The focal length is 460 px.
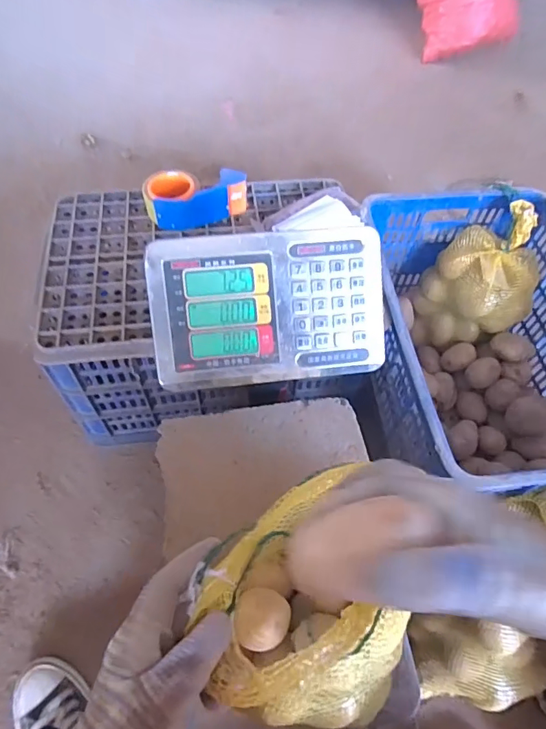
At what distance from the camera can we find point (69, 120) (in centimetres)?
134.4

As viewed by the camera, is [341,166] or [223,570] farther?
[341,166]

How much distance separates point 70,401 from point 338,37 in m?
1.786

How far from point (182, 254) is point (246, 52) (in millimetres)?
1612

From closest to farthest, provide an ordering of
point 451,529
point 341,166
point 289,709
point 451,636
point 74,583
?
point 451,529, point 289,709, point 451,636, point 74,583, point 341,166

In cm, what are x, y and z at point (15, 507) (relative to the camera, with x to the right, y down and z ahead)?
(-44.4, 24.6, 79.7)

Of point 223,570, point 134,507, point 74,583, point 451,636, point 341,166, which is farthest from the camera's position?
point 341,166

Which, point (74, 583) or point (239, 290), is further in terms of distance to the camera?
point (74, 583)

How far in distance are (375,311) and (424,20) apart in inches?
67.26

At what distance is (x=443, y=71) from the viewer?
1684mm

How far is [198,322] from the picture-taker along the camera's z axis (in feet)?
1.649

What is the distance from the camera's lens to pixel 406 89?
1615 millimetres

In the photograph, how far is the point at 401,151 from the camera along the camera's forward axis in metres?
1.374

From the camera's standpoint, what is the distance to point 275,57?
5.648 feet

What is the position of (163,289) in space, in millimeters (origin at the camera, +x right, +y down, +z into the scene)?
(-116, -79, 489)

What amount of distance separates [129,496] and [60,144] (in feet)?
3.333

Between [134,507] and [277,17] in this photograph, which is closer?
[134,507]

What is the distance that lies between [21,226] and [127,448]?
25.73 inches

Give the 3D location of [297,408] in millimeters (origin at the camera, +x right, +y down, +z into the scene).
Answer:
(33, 59, 611)

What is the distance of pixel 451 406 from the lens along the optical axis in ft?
2.901

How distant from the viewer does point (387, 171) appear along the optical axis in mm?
1324

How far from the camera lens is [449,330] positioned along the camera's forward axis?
0.897 m

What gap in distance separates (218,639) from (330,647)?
66mm
